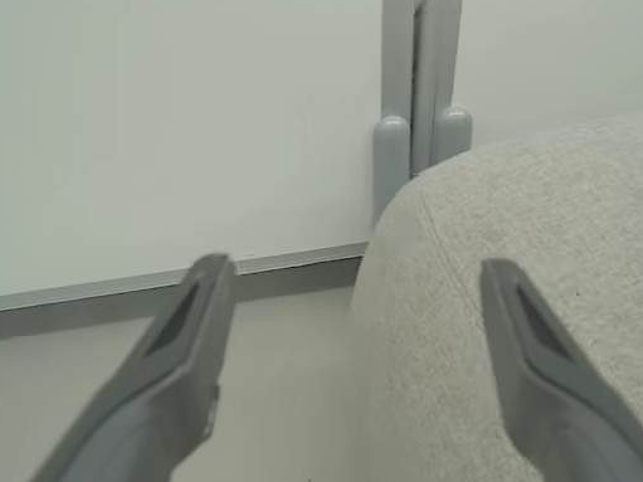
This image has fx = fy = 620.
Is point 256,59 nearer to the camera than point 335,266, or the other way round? point 256,59
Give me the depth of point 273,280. 82.2 cm
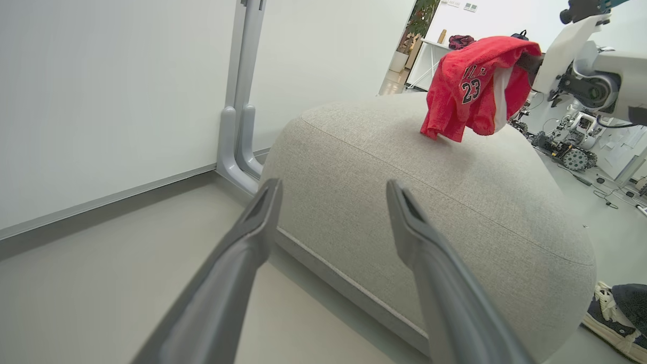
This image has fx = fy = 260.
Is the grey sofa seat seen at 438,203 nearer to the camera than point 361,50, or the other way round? the grey sofa seat seen at 438,203
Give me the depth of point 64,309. 38.5 cm
